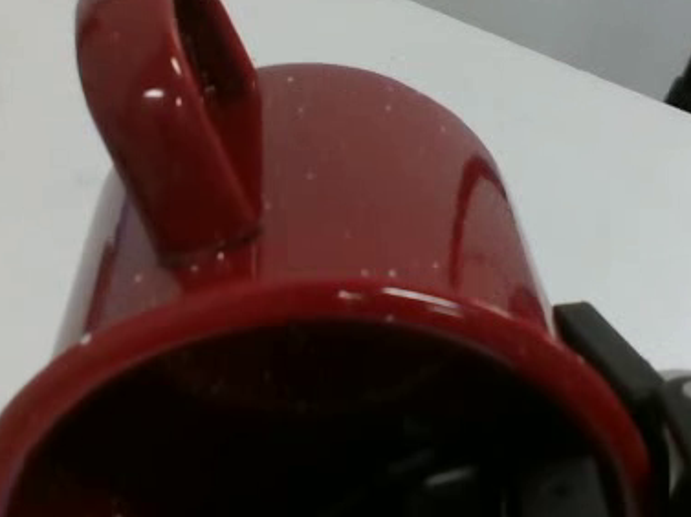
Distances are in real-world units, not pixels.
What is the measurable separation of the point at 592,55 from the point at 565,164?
0.555 m

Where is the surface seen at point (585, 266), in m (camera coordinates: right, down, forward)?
(0.113, 0.004, 0.520)

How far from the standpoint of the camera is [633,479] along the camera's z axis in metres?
0.140

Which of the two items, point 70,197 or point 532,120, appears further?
point 532,120

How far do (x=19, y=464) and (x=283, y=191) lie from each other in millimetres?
47

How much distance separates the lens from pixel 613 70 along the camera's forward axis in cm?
109.6

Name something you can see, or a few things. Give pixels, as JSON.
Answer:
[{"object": "red mug", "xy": [321, 329]}]

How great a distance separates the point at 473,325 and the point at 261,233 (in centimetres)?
2.9

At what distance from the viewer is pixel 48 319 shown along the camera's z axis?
0.432m

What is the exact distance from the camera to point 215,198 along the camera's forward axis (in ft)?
0.435

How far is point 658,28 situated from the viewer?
105.1 cm

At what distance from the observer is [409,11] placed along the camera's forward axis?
653 millimetres

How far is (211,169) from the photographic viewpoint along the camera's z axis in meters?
0.131

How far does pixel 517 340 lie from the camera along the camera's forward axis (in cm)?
13.1

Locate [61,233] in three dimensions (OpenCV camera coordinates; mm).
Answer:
(-118, -10, 468)

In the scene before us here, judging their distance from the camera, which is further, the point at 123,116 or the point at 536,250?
the point at 536,250

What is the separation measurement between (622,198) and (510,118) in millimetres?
76
